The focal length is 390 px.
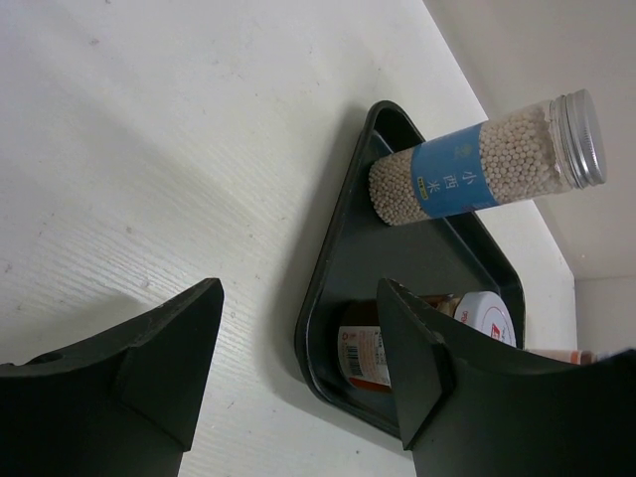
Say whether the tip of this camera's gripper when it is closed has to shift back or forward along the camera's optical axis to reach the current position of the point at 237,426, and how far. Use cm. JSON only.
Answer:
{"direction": "forward", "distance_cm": 4.7}

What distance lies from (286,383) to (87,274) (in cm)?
12.3

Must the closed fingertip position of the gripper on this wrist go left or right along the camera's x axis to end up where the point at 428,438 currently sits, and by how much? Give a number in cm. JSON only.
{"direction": "right", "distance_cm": 3.0}

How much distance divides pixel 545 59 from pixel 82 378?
601 mm

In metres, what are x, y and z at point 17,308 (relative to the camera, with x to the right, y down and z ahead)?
(-0.107, 0.024, 0.140)

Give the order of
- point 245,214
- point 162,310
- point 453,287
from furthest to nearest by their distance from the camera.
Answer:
1. point 453,287
2. point 245,214
3. point 162,310

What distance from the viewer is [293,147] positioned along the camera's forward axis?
25.8 centimetres

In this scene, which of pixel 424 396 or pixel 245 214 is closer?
pixel 424 396

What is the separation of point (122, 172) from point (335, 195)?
5.89 inches

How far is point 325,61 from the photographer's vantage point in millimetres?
298

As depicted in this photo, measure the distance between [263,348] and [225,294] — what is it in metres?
0.039

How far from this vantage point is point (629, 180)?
0.600m

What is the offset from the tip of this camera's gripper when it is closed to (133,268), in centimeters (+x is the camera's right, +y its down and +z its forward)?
(-7.4, -0.6, 2.3)

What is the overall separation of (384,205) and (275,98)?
0.115 m

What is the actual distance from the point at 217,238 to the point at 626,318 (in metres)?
0.904

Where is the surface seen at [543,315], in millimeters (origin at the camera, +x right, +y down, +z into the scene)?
(374, 115, 618)

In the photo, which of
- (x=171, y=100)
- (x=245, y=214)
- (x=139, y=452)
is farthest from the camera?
(x=245, y=214)

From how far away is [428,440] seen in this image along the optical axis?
0.083m

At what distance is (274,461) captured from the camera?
0.211 m

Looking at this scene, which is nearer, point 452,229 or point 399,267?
point 399,267

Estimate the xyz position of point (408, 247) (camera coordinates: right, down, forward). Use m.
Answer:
(0.087, 0.003, 0.344)

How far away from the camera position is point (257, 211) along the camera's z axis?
22.8 centimetres

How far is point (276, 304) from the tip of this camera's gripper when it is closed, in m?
0.083

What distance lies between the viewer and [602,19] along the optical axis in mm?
435

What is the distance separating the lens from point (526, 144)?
230 millimetres

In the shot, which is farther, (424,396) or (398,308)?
(398,308)

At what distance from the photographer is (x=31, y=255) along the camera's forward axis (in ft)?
0.477
